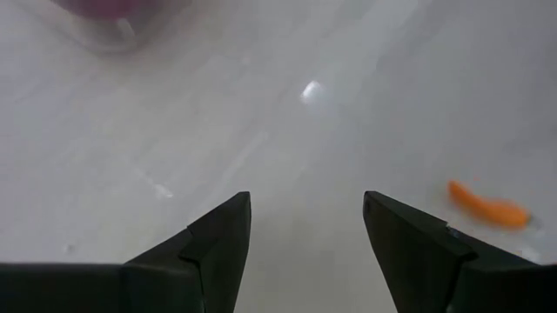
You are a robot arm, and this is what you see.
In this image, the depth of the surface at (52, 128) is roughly 160 mm.
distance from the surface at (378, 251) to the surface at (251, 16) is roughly 178 mm
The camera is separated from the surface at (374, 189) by 177 mm.
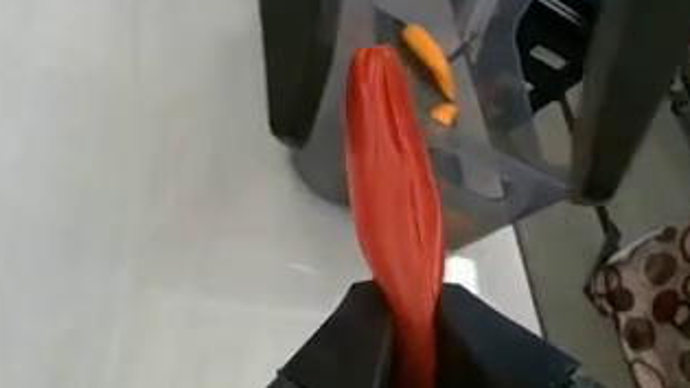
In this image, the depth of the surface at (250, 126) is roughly 353 mm.
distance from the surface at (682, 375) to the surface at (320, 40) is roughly 2065 mm
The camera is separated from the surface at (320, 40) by 99 mm.
